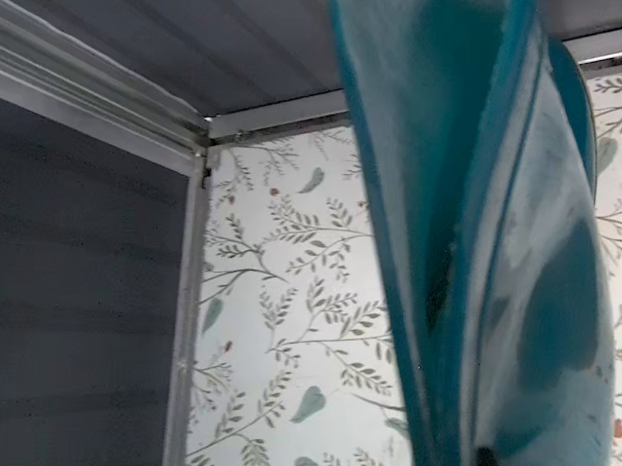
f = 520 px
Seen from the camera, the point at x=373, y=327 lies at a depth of 15.9 inches.
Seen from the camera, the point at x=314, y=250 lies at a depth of 17.5 inches.
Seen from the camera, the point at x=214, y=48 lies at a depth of 17.5 inches.
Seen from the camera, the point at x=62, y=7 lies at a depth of 16.3 inches.
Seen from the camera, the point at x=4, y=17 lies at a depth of 16.4 inches.
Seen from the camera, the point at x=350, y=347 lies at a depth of 16.1 inches.
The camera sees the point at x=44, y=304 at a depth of 18.3 inches.
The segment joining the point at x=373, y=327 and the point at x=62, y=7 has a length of 12.1 inches.
